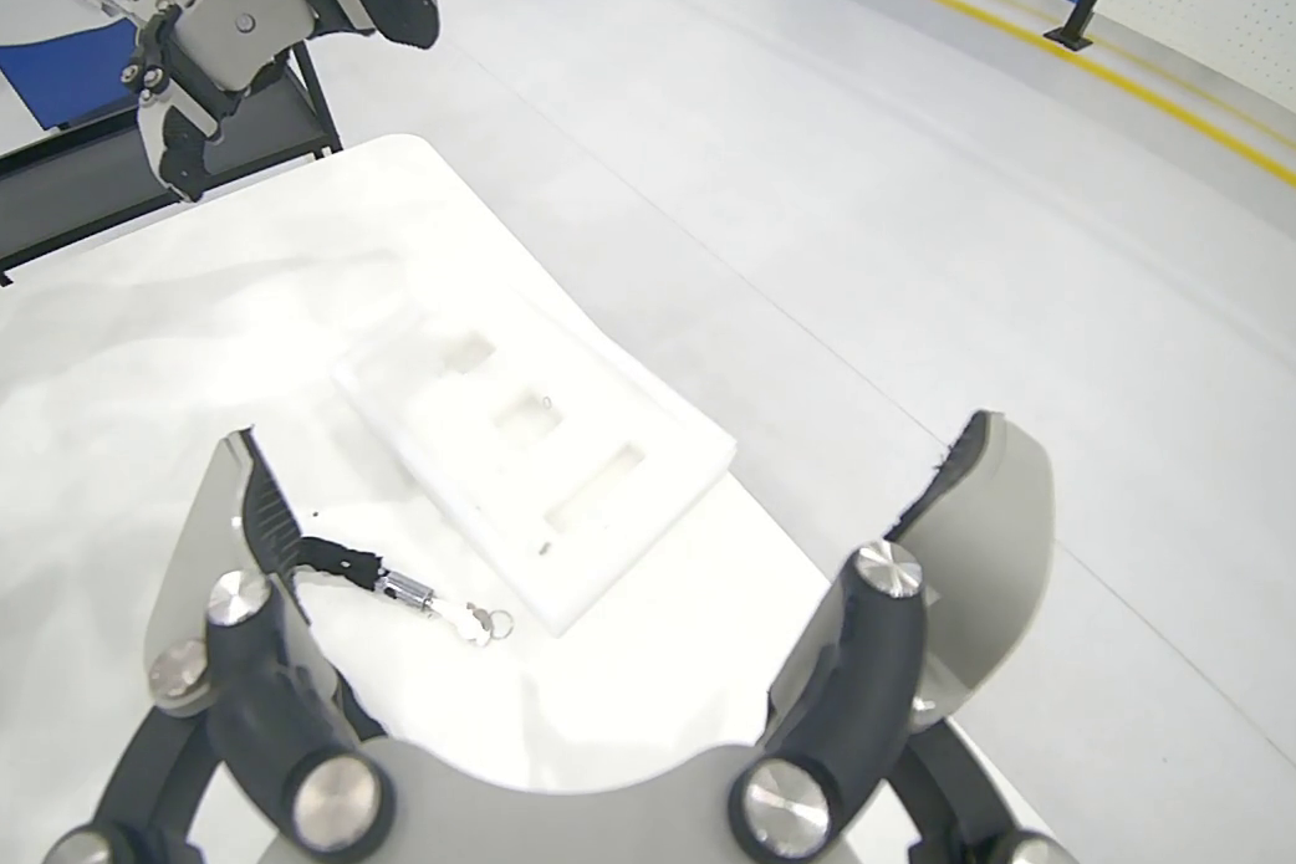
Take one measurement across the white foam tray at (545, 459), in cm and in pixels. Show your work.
True span ≈ 20.7 cm
Opposite edges: (440, 511), (613, 344)
Span in pixels = √((613 − 440)² + (511 − 344)²) = 240 px
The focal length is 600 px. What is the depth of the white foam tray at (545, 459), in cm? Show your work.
Distance = focal length × true span ÷ span in pixels = 600 × 20.7 ÷ 240 = 51.8 cm
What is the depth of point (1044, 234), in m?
1.506
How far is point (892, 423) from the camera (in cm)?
119.8
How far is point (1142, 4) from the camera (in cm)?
169.6
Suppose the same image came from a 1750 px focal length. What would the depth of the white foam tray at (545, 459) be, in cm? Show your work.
Distance = focal length × true span ÷ span in pixels = 1750 × 20.7 ÷ 240 = 150.9 cm
